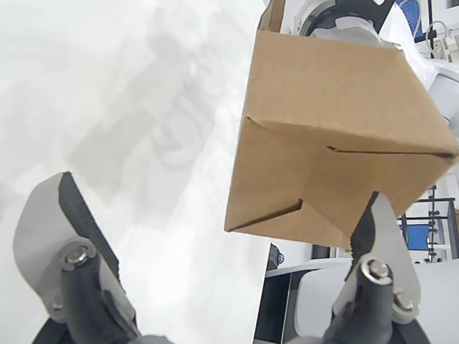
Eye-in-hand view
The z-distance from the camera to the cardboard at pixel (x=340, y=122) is 10 centimeters.
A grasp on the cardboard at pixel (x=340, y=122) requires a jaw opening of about 8 centimeters.
